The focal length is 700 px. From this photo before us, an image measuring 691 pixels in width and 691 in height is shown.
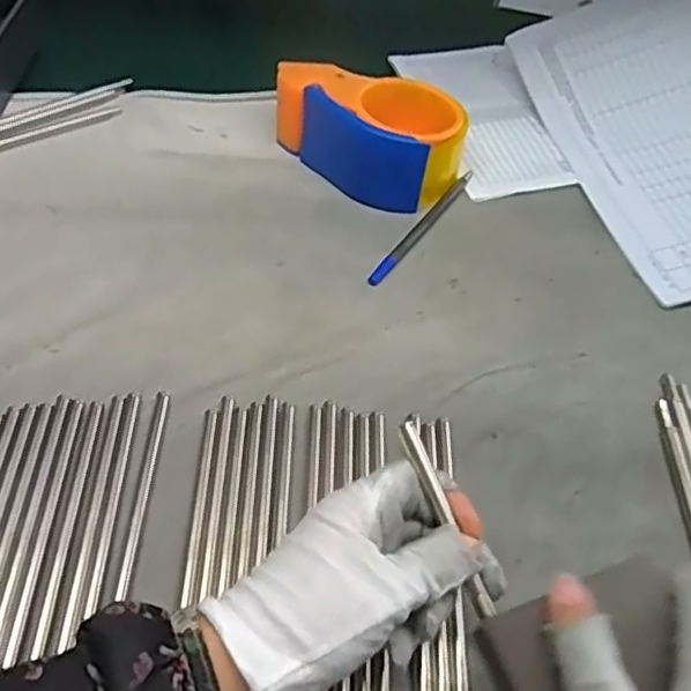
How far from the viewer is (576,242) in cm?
49.1

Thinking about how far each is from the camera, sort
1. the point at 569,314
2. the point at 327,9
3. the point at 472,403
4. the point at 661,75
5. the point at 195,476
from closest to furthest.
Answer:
1. the point at 195,476
2. the point at 472,403
3. the point at 569,314
4. the point at 661,75
5. the point at 327,9

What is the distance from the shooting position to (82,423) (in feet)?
1.225

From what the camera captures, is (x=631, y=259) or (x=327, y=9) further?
(x=327, y=9)

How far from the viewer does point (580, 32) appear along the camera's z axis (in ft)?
1.953

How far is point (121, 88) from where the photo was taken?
1.918 feet

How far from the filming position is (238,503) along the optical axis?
0.347 meters

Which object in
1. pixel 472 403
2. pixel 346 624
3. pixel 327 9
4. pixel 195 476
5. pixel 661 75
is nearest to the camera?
pixel 346 624

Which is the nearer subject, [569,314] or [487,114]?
[569,314]

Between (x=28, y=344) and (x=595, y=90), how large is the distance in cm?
47.4

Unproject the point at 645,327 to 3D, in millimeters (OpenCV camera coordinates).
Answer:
(188, -11, 437)

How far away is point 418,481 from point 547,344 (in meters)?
0.173

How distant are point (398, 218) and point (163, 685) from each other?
345mm

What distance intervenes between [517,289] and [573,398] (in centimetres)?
9.2

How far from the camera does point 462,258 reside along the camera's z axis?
0.473 meters

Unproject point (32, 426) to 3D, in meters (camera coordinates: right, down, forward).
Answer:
(-0.166, 0.043, 0.371)

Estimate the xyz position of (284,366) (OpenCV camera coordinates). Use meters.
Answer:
(-0.035, 0.012, 0.407)

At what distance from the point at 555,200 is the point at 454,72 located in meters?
0.187

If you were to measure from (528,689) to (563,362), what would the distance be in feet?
0.729

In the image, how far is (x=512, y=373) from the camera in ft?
1.350

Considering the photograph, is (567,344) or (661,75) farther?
(661,75)

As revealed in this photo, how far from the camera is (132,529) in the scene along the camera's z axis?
1.105 ft

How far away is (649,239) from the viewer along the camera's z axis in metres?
0.488
